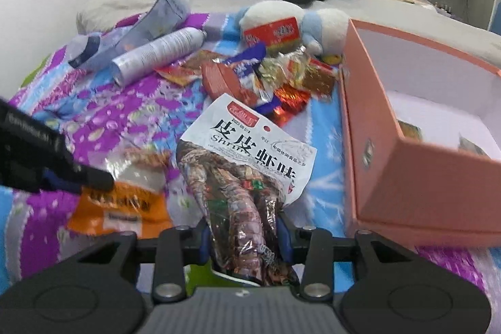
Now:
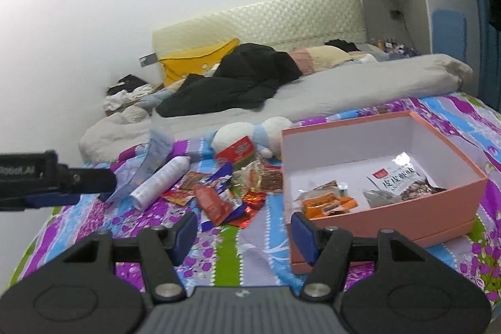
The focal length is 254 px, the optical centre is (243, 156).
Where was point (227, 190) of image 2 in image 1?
[252, 75]
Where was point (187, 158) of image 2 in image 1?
[203, 33]
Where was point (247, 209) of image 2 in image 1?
[278, 110]
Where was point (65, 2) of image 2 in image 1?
out of view
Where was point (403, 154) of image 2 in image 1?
[478, 118]
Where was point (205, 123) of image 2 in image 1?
[235, 4]
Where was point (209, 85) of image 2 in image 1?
out of view
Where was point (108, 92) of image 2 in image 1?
out of view
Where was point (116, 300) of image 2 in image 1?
on the gripper
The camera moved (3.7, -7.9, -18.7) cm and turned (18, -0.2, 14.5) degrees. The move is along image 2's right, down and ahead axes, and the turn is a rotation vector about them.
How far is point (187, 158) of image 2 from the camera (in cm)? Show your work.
Same point in image 1: (203, 33)
Lens distortion: too large to triangulate
Depth by eye ≈ 75.8 cm
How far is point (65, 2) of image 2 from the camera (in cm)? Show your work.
Same point in image 1: out of view, so can't triangulate
Depth by eye ≈ 128.5 cm
